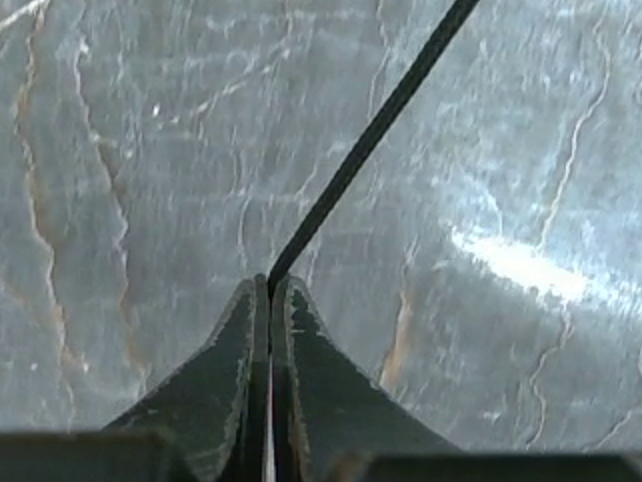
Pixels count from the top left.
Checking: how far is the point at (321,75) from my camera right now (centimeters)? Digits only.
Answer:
19.3
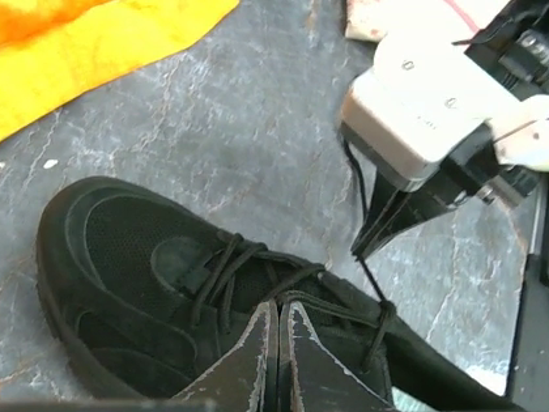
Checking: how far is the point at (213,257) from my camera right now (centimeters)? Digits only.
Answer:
24.3
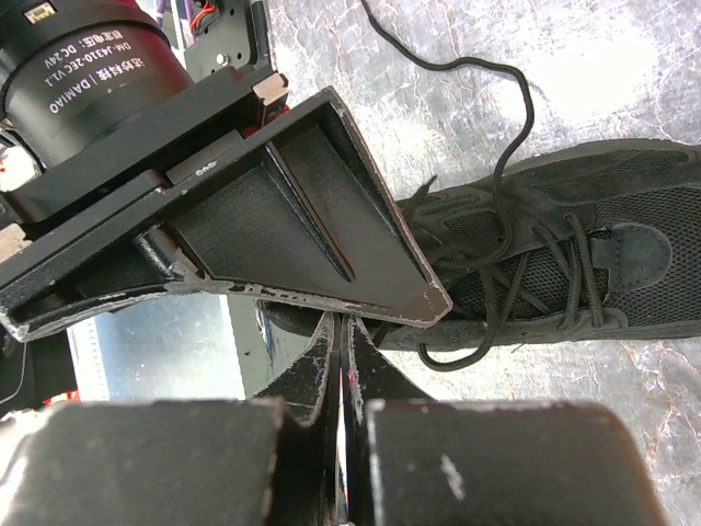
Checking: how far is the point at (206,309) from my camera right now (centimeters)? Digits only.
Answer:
48.1
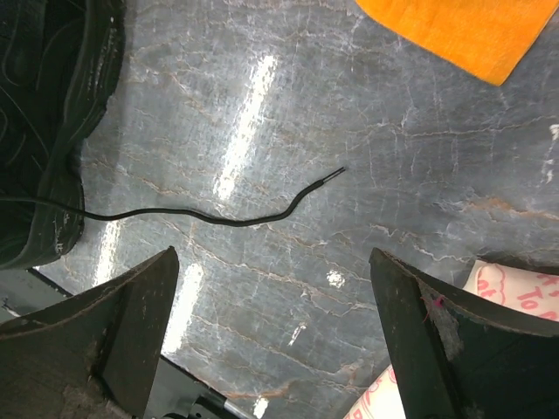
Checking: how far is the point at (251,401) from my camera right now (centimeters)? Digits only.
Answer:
32.0
